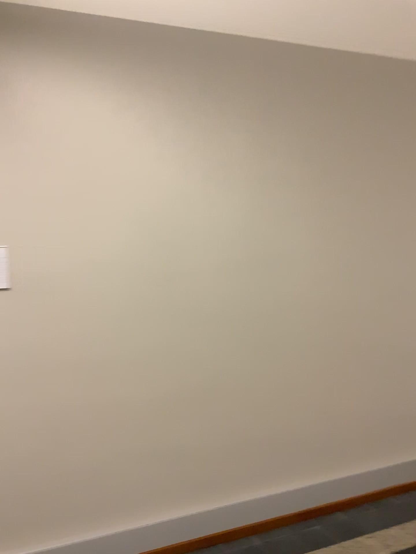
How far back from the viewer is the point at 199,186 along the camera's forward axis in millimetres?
2730

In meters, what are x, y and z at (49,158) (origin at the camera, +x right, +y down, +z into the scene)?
(-0.83, -0.59, 2.42)

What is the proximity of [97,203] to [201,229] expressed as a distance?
62 cm

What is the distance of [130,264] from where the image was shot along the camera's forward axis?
8.40 feet

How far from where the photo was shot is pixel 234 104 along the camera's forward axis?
2.83 meters

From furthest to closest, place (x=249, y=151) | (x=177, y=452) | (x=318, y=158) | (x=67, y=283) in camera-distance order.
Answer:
1. (x=318, y=158)
2. (x=249, y=151)
3. (x=177, y=452)
4. (x=67, y=283)

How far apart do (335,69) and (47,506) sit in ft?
10.4

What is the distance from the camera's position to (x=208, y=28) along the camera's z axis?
2777 mm

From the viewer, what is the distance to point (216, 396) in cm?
272

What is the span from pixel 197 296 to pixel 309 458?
1295 millimetres

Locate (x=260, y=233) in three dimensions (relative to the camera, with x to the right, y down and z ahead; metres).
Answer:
(0.33, -0.23, 2.86)

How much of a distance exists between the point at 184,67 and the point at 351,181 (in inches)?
52.4

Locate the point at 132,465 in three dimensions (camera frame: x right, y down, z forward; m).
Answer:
(-0.41, 1.07, 2.54)

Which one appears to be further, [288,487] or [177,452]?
[288,487]

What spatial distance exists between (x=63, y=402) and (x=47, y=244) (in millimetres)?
830

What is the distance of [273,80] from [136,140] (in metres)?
1.01

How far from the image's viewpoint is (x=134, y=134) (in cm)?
260

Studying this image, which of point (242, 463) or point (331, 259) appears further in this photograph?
point (331, 259)

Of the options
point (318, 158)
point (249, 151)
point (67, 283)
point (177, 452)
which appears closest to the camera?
point (67, 283)

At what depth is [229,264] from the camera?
109 inches

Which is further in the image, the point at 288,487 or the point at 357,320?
the point at 357,320

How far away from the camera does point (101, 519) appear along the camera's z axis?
8.09 ft

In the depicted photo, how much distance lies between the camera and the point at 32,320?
236cm
